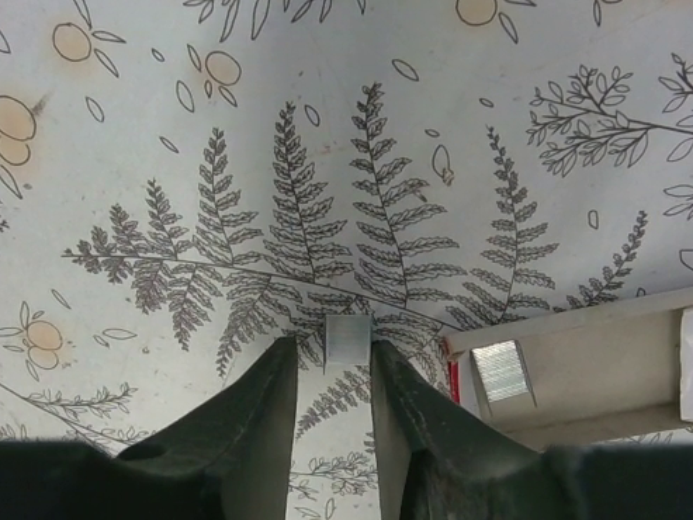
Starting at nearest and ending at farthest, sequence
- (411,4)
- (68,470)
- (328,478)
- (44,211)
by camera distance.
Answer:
(68,470) → (411,4) → (44,211) → (328,478)

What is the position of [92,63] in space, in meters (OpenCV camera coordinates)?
(-0.057, -0.044, 0.124)

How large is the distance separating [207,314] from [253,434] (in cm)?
7.1

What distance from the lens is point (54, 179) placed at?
13.4 centimetres

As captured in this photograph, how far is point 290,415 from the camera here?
0.12m

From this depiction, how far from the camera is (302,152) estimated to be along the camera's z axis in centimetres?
13.0

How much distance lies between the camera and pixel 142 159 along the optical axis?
0.432 feet

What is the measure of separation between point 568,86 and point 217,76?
0.08 metres

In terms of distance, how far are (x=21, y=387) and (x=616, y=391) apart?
0.17 m

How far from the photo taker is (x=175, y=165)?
0.13m

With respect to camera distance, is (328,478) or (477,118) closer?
(477,118)

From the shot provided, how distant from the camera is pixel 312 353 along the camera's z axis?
0.498ft

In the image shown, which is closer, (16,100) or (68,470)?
(68,470)

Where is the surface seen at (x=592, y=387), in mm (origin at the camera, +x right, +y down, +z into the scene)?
(69, 36, 153)

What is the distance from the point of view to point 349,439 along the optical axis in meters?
0.16

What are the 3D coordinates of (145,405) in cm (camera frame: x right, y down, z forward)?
(-6.0, 4.3, 16.1)

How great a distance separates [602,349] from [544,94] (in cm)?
7.0

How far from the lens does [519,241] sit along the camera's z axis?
0.14 meters

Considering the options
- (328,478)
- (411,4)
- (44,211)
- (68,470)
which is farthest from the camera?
(328,478)

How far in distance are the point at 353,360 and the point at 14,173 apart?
9.9cm

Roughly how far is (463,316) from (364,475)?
0.06 m

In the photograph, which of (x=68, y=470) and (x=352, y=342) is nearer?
(x=68, y=470)

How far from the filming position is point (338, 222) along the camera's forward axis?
0.14 m
